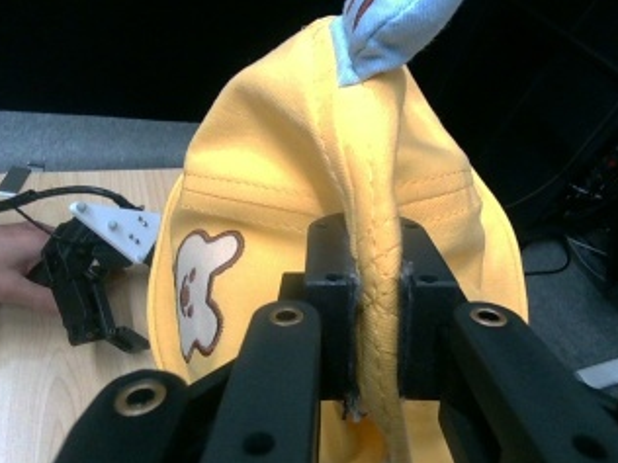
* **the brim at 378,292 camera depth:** 3.4 in.
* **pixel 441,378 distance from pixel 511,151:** 61.7 in.
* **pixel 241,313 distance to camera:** 5.0 in.
